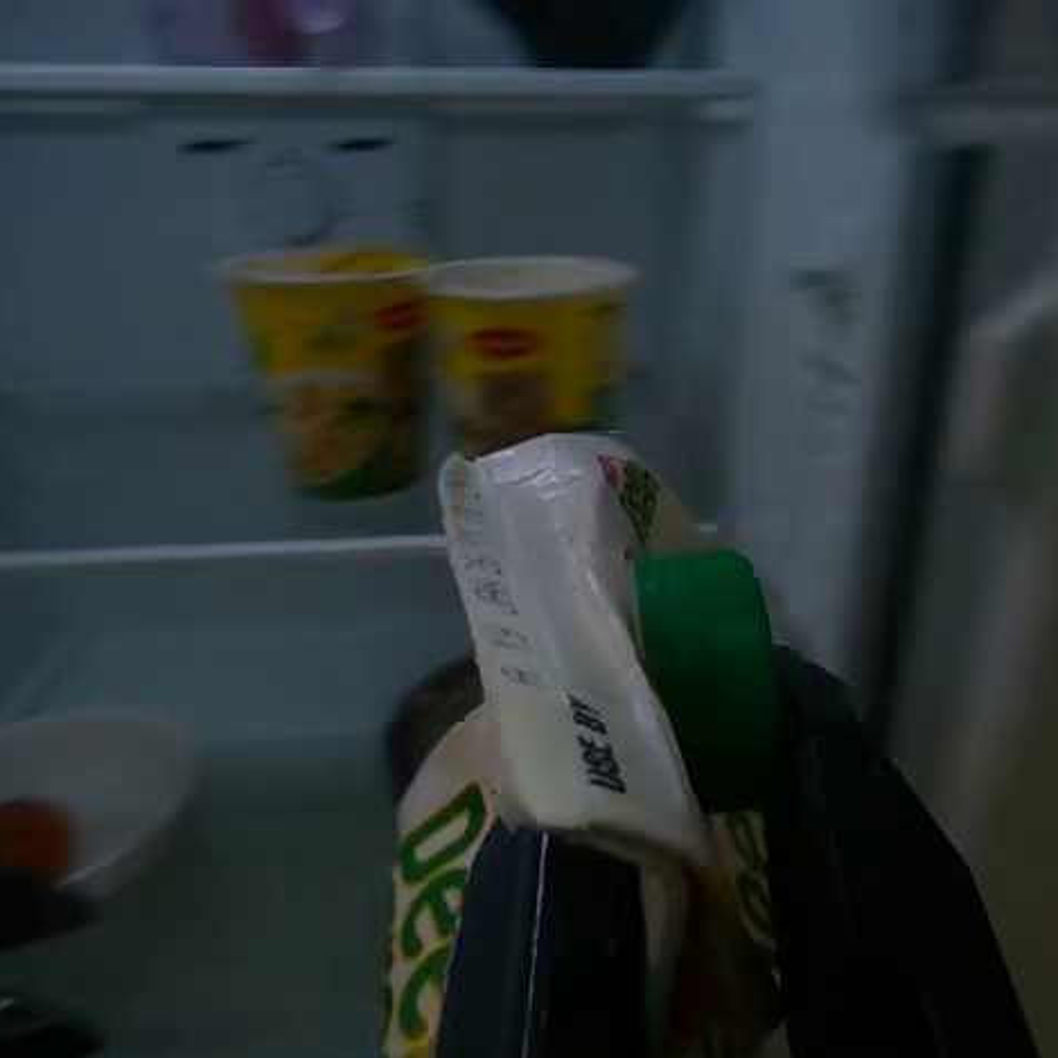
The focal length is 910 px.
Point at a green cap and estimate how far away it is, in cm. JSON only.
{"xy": [704, 671], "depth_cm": 8.6}
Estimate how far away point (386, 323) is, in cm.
39.2
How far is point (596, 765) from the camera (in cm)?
7.0
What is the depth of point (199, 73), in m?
0.318
